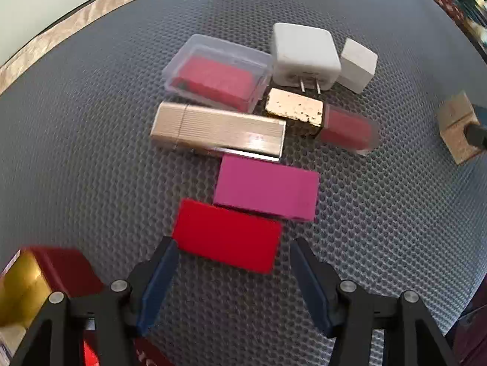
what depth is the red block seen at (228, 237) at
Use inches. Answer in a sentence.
Looking through the camera, the red block seen at (228, 237) is about 5.1 inches away.
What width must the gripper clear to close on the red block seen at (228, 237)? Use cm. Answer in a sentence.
The real-world width of the red block seen at (228, 237) is close to 3.1 centimetres.
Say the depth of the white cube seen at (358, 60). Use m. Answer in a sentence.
Seen from the camera, the white cube seen at (358, 60) lies at a depth of 0.150 metres.
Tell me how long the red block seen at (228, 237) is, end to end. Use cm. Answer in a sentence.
The longest measurement of the red block seen at (228, 237) is around 6.2 centimetres.
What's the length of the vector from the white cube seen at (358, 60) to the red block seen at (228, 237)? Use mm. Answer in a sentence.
The red block seen at (228, 237) lies at a distance from the white cube seen at (358, 60) of about 171 millimetres.
